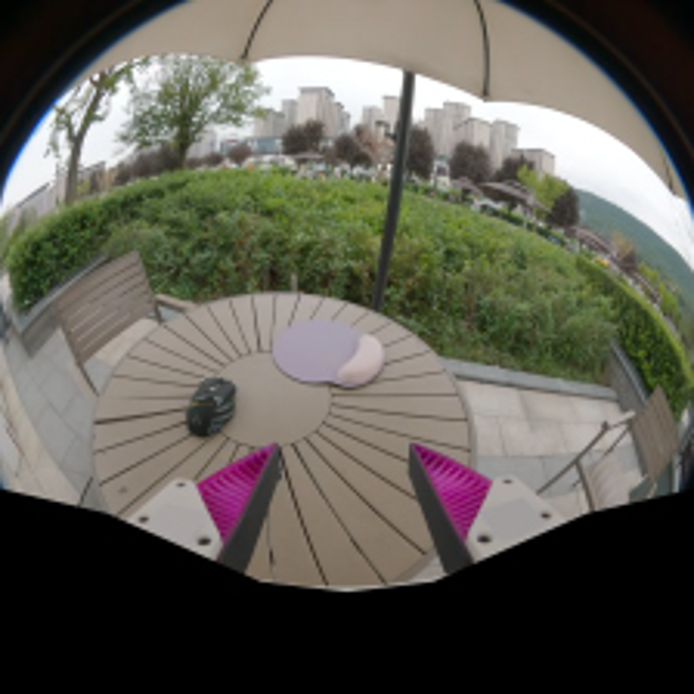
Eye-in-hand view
Locate the slatted round table and estimate the distance from the camera (mm). Return JSON.
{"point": [373, 497], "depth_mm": 357}

Any mouse in view? Return JSON.
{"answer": true}

What distance separates the parasol pole at x=398, y=187 from the camera, in mm? Roughly is fine. Return JSON.
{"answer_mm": 894}

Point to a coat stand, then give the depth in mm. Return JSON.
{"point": null, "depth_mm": null}

